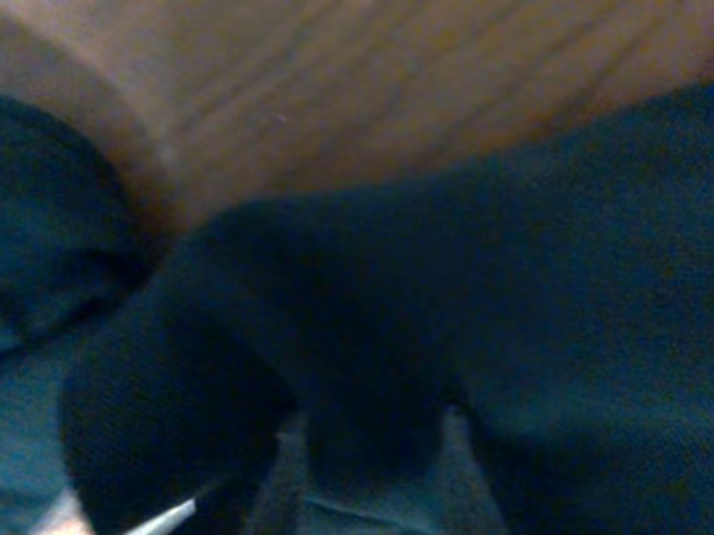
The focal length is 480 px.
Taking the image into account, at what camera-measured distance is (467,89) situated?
0.12m

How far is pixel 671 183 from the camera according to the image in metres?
0.11

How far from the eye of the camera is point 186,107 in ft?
0.37

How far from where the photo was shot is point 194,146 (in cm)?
11.6

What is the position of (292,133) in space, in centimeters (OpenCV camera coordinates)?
(-1.5, -3.3, 11.7)

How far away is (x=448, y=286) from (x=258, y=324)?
45 millimetres

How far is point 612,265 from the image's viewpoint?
113 mm

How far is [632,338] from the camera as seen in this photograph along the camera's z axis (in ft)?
0.36

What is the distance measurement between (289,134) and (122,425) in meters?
0.07

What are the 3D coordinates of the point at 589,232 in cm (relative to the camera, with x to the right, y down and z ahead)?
(5.6, -0.8, 11.3)

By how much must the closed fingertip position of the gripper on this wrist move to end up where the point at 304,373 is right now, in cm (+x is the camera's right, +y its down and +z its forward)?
(-1.6, -1.0, 1.5)

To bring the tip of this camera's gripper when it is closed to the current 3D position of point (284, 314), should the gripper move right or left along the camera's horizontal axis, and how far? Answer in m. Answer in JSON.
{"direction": "left", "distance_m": 0.020}

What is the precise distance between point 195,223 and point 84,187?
0.03 metres

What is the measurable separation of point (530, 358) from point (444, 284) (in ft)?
0.09

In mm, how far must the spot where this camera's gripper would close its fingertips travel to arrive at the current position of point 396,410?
19

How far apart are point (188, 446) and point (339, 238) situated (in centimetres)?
5.4

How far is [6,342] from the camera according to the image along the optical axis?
4.21 inches

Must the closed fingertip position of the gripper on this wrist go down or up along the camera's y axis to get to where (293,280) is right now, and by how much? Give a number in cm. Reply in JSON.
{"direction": "up", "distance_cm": 3.2}

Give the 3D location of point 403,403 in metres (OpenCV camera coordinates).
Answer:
(0.011, 0.032, 0.113)

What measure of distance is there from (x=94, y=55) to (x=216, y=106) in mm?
28

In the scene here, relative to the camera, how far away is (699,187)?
113 millimetres

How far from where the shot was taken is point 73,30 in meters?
0.11
